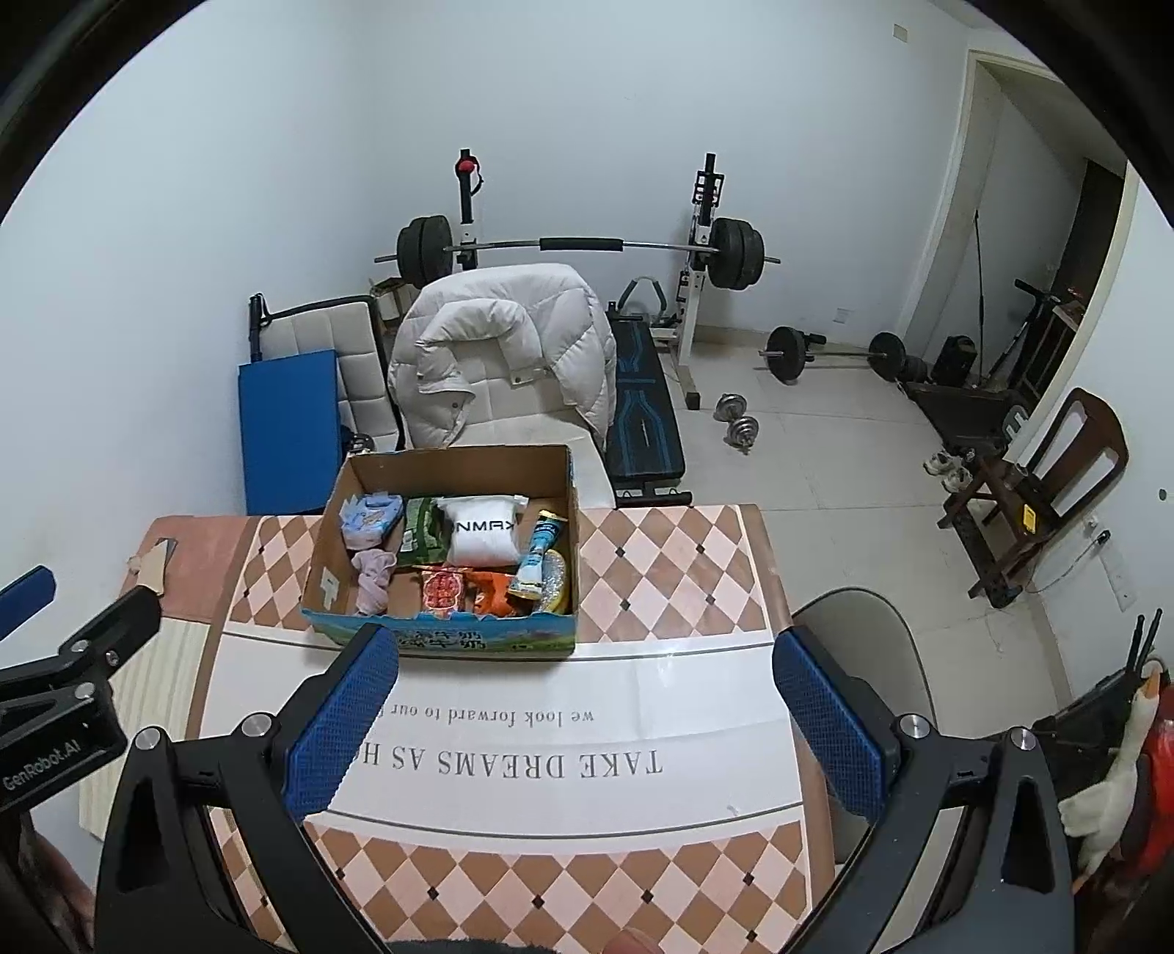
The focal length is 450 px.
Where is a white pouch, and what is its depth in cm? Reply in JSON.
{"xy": [481, 539], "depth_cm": 57.5}
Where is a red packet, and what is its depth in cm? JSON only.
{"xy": [442, 591], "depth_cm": 55.0}
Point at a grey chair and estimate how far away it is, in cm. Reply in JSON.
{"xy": [858, 630], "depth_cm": 48.1}
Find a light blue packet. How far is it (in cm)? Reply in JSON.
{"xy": [372, 517], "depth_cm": 59.8}
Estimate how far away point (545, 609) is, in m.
0.525
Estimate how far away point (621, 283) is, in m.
2.029
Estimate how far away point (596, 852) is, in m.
0.386
